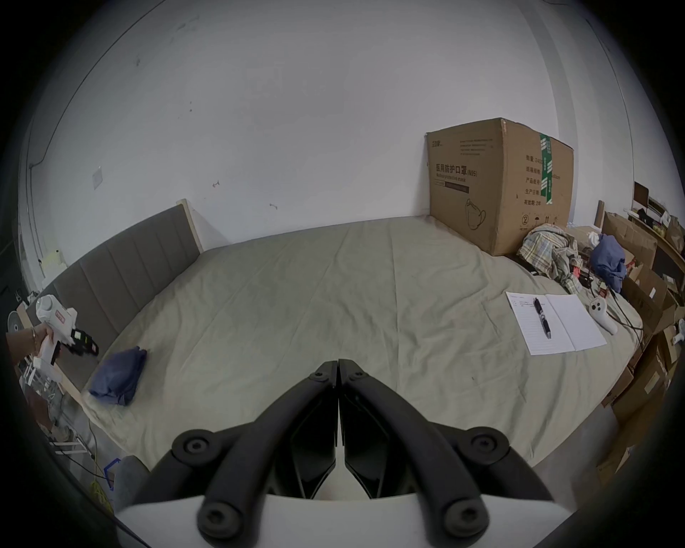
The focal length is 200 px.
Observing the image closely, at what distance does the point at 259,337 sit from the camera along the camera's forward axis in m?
0.427

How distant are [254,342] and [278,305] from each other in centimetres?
13.7

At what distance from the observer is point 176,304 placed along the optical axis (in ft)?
1.953

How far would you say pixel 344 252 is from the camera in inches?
30.20

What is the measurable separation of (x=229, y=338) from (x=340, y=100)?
1160 mm

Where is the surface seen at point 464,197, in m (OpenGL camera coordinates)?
(0.527, 0.333, -0.735)

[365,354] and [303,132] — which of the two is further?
[303,132]

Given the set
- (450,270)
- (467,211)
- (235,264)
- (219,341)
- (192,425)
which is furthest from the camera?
(235,264)

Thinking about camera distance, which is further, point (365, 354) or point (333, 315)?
point (333, 315)

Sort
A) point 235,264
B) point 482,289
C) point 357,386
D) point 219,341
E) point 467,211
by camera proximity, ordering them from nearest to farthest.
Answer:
point 357,386
point 219,341
point 482,289
point 467,211
point 235,264

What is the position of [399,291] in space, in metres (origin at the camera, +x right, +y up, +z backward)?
(0.147, -0.043, -0.514)

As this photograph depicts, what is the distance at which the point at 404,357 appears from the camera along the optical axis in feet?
1.113

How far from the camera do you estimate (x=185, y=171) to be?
0.912m

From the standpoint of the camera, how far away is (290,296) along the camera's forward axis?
56.0cm

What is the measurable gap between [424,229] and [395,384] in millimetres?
775

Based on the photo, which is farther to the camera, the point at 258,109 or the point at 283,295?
the point at 258,109

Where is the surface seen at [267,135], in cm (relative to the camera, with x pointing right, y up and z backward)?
(-40.3, 75.0, -88.3)

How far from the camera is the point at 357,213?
113.2 centimetres

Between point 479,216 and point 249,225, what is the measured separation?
3.924 ft

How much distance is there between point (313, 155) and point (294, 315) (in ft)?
2.878

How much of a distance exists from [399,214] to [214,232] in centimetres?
116.6

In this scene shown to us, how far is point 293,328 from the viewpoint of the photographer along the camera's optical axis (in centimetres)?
44.5

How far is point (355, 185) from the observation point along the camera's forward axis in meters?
1.051
